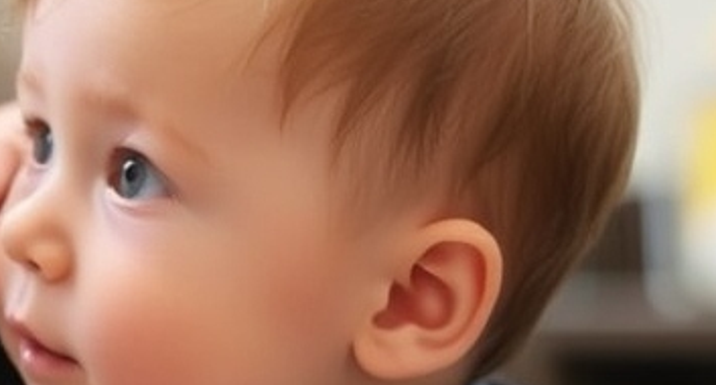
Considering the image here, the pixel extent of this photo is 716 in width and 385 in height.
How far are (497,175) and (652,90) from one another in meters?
1.36

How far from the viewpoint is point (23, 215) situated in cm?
63

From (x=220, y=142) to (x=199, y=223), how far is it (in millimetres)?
29

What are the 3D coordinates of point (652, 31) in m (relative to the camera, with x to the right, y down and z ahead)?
(0.31, -0.17, 1.89)

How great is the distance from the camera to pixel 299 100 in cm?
61

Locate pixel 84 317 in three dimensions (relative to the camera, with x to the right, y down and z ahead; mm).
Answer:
(-95, 44, 613)

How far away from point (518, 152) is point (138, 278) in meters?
0.14

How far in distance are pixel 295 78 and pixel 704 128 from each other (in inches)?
48.8

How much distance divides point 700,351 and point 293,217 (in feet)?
3.73

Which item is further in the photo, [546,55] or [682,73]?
[682,73]

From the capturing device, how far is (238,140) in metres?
0.61

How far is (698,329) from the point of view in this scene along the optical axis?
166cm

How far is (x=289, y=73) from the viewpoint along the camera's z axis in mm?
604

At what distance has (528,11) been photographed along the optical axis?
637 mm

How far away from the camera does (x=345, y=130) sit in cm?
61

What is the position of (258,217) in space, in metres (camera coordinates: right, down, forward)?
(-0.03, 0.01, 0.61)

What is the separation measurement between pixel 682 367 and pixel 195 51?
54.1 inches

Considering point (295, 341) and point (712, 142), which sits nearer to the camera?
point (295, 341)

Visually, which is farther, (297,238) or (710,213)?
(710,213)

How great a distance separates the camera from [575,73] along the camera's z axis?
2.14ft

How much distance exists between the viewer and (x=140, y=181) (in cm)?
62
